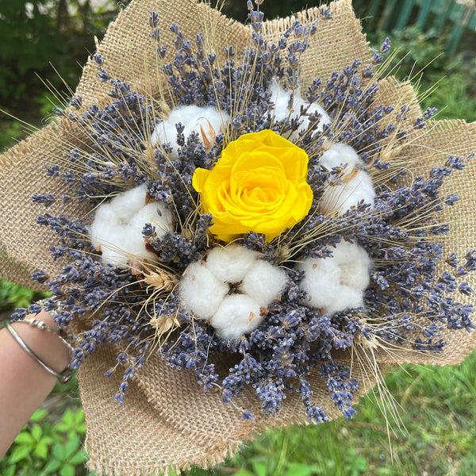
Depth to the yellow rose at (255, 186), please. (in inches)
15.7 in
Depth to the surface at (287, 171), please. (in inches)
15.5 in
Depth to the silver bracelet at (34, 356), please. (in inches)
18.7 in
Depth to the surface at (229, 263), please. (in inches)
15.7 in
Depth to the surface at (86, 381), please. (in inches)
16.9 in
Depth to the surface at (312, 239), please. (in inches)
16.1 in
